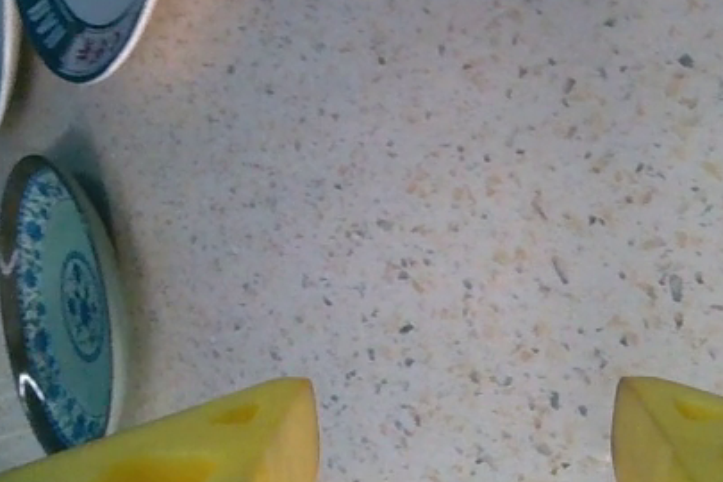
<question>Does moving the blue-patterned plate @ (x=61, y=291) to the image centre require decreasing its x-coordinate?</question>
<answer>no</answer>
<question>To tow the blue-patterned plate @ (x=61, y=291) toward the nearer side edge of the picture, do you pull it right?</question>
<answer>no</answer>
